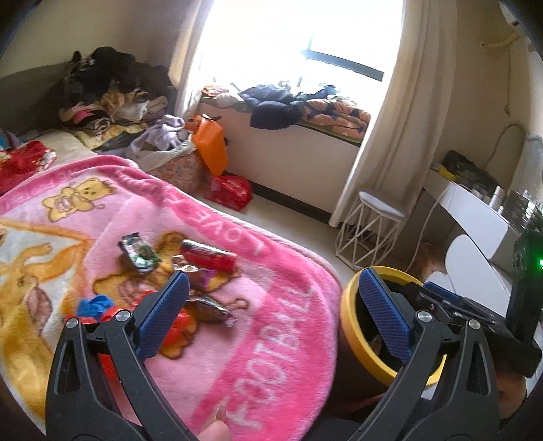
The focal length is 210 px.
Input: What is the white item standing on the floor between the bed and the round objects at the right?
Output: A white stool with thin legs
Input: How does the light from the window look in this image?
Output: The window is very bright and washed out to white.
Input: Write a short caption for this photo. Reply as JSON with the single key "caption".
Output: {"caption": "A gripper's view of small crumpled items scattered on a pink patterned blanket in a bright room"}
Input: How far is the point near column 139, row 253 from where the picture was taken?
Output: 28.0 centimetres
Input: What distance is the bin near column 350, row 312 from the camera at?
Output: 26.5 centimetres
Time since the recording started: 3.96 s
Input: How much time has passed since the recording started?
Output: 3.96 s
